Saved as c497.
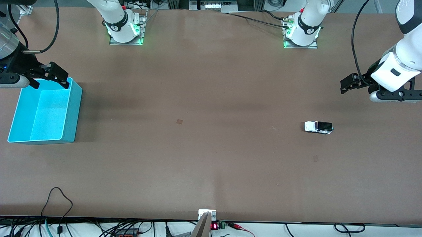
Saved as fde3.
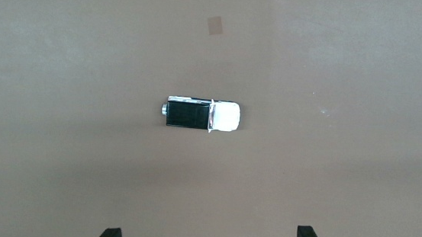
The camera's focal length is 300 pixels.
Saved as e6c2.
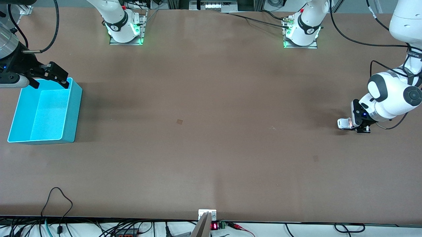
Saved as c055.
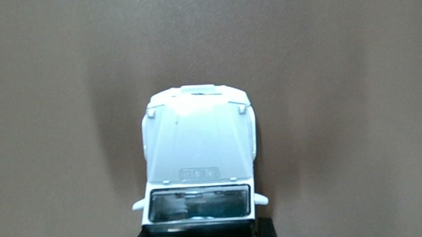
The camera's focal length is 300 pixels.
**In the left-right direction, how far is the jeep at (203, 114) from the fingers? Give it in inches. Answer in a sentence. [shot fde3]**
With respect to the gripper tips, the lateral displacement of the jeep at (203, 114) is 1.4 inches left.

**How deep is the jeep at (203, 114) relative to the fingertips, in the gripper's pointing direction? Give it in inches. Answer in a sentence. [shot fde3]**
Only counting the approach direction, the jeep at (203, 114) is forward of the fingertip plane by 13.4 inches.

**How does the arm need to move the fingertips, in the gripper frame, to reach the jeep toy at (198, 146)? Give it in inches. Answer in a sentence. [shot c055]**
To touch the jeep toy at (198, 146), the robot must shift its gripper 0.1 inches left, 2.2 inches up and 1.3 inches back.

